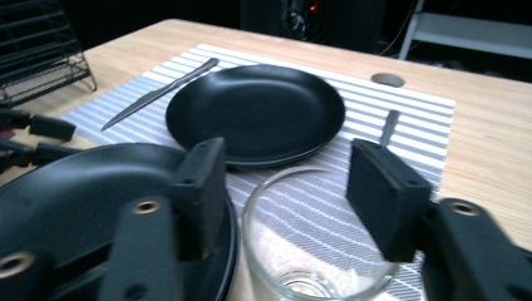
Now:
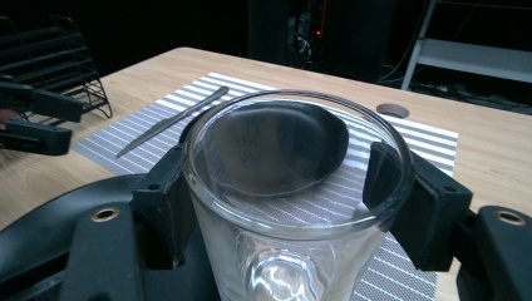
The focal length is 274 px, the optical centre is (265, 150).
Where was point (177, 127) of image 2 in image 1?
[164, 99]
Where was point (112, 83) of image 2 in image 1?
[96, 56]
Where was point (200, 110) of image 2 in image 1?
[187, 82]
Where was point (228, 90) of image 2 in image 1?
[219, 62]
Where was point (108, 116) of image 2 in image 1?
[92, 89]
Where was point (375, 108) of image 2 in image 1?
[370, 78]
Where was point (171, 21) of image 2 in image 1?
out of view
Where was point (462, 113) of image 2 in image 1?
[459, 82]
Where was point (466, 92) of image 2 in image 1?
[461, 68]
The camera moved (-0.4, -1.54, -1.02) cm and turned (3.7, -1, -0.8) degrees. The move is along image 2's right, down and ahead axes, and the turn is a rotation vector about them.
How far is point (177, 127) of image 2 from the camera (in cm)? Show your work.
Match in image 1: (164, 99)
Lens distortion: small
Without the rotation = (164, 99) rotated by (-3.7, 1, 0.8) degrees = (171, 116)
Shift in y = 116 - 127 = -11 px
Pixels from centre = 116 - 150 = -34 px
Depth = (focal length × move down - pixels from centre × move ahead) / shift = (274 × (-1.54) - (-34) × (-1.02)) / (-11) = (-421.96 - 34.68) / (-11) = -456.64 / (-11) = 41.5 cm
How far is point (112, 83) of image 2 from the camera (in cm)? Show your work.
Match in image 1: (96, 56)
Lens distortion: small
Without the rotation = (96, 56) rotated by (-3.7, 1, 0.8) degrees = (107, 74)
Shift in y = 74 - 83 = -9 px, too small to triangulate
Estimated depth ≈ 54.8 cm
